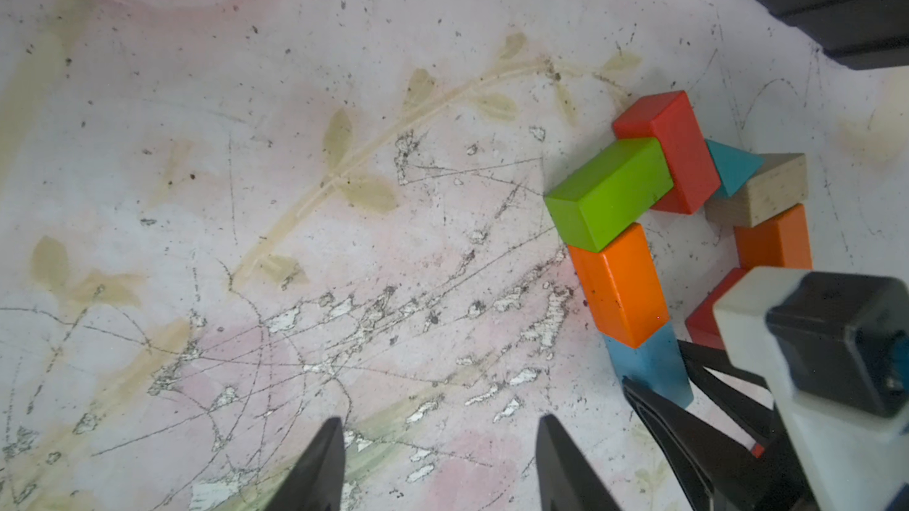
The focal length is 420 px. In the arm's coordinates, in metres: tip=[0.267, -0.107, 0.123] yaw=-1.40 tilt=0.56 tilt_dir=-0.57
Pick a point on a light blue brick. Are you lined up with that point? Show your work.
Light blue brick: pixel (648, 366)
Going straight down, the gripper lands at: (351, 307)
Error right in the picture ≈ 0.160 m
Error up in the picture ≈ -0.043 m
Picture right, in the arm's axes = (cos(yaw), sin(yaw)) = (cos(-1.40), sin(-1.40)) = (0.170, -0.985)
Picture up, in the arm's axes = (-sin(yaw), cos(yaw)) = (0.985, 0.170)
Move = error right × picture right + error up × picture up = 0.160 × (0.170, -0.985) + (-0.043) × (0.985, 0.170) = (-0.015, -0.165) m
New position = tip + move = (0.267, -0.107) + (-0.015, -0.165) = (0.252, -0.272) m
Length of the move = √((-0.015)² + (-0.165)²) = 0.166 m
Lined up (within 0.02 m)? 0.166 ≥ 0.02, so no
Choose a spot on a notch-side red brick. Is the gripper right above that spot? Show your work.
Notch-side red brick: pixel (675, 147)
Going straight down, the gripper lands at: (351, 307)
Error right in the picture ≈ 0.171 m
Error up in the picture ≈ 0.071 m
Picture right, in the arm's axes = (cos(yaw), sin(yaw)) = (cos(-1.40), sin(-1.40)) = (0.170, -0.985)
Picture up, in the arm's axes = (-sin(yaw), cos(yaw)) = (0.985, 0.170)
Move = error right × picture right + error up × picture up = 0.171 × (0.170, -0.985) + 0.071 × (0.985, 0.170) = (0.099, -0.156) m
New position = tip + move = (0.267, -0.107) + (0.099, -0.156) = (0.366, -0.263) m
Length of the move = √(0.099² + (-0.156)²) = 0.185 m
Lined up (within 0.02 m)? 0.185 ≥ 0.02, so no
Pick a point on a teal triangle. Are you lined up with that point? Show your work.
Teal triangle: pixel (732, 170)
Going straight down, the gripper lands at: (351, 307)
Error right in the picture ≈ 0.218 m
Error up in the picture ≈ 0.060 m
Picture right, in the arm's axes = (cos(yaw), sin(yaw)) = (cos(-1.40), sin(-1.40)) = (0.170, -0.985)
Picture up, in the arm's axes = (-sin(yaw), cos(yaw)) = (0.985, 0.170)
Move = error right × picture right + error up × picture up = 0.218 × (0.170, -0.985) + 0.060 × (0.985, 0.170) = (0.096, -0.205) m
New position = tip + move = (0.267, -0.107) + (0.096, -0.205) = (0.363, -0.312) m
Length of the move = √(0.096² + (-0.205)²) = 0.226 m
Lined up (within 0.02 m)? 0.226 ≥ 0.02, so no
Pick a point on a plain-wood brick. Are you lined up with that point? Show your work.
Plain-wood brick: pixel (767, 189)
Going straight down, the gripper lands at: (351, 307)
Error right in the picture ≈ 0.253 m
Error up in the picture ≈ 0.049 m
Picture right, in the arm's axes = (cos(yaw), sin(yaw)) = (cos(-1.40), sin(-1.40)) = (0.170, -0.985)
Picture up, in the arm's axes = (-sin(yaw), cos(yaw)) = (0.985, 0.170)
Move = error right × picture right + error up × picture up = 0.253 × (0.170, -0.985) + 0.049 × (0.985, 0.170) = (0.091, -0.241) m
New position = tip + move = (0.267, -0.107) + (0.091, -0.241) = (0.358, -0.348) m
Length of the move = √(0.091² + (-0.241)²) = 0.258 m
Lined up (within 0.02 m)? 0.258 ≥ 0.02, so no
